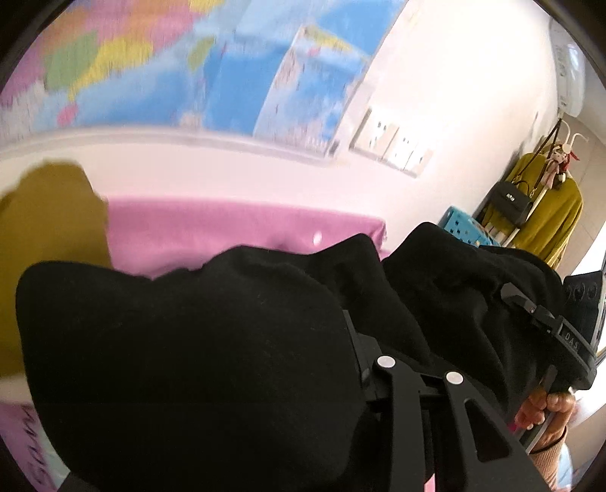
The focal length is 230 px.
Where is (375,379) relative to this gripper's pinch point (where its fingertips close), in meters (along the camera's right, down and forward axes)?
(0.025, 0.008, -0.060)

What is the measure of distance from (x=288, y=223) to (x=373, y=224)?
24.1 cm

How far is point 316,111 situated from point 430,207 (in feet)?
1.71

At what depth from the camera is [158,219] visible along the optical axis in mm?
296

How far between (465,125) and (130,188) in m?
0.75

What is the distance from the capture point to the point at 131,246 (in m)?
0.26

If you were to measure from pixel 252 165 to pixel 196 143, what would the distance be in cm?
9.8

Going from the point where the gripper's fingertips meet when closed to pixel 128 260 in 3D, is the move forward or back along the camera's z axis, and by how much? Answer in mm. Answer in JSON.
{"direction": "forward", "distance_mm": 107}

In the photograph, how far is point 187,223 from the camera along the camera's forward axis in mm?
325

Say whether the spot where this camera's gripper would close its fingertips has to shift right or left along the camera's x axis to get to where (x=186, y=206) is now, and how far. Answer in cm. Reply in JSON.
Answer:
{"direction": "left", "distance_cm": 17.7}

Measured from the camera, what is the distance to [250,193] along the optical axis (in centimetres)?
36.8

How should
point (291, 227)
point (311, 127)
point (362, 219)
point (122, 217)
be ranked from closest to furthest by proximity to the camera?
point (122, 217) → point (311, 127) → point (291, 227) → point (362, 219)

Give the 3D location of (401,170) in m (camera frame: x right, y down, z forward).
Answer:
(0.222, -0.203, 0.471)

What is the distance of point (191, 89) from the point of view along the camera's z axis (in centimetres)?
20.7

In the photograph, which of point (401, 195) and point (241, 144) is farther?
point (401, 195)

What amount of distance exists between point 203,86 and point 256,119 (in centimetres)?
9.3

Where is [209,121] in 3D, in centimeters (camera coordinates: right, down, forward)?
(-12.6, -18.3, 25.3)

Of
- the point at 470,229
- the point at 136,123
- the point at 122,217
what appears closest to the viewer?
the point at 136,123

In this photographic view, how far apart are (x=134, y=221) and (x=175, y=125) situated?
152mm

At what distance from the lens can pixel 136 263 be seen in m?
0.24

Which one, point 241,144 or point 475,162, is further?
point 475,162

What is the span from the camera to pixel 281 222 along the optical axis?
1.382 ft

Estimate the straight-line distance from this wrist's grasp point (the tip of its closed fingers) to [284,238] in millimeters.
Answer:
315

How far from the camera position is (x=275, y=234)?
422 mm

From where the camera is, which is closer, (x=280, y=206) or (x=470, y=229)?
(x=280, y=206)

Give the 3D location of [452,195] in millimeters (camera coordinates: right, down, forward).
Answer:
(507, -217, 660)

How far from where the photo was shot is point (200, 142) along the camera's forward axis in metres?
0.27
